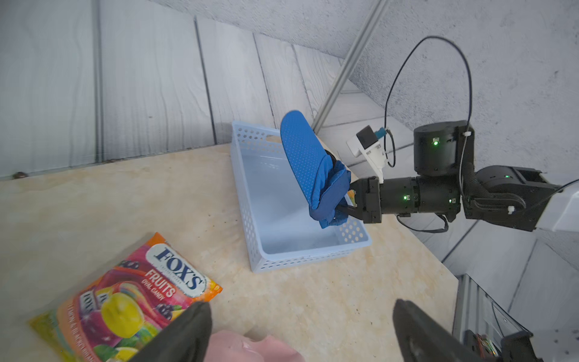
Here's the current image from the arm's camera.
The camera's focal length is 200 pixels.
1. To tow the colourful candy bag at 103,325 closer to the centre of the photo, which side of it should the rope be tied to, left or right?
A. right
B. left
A. right
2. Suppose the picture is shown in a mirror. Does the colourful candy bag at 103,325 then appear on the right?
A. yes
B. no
A. yes
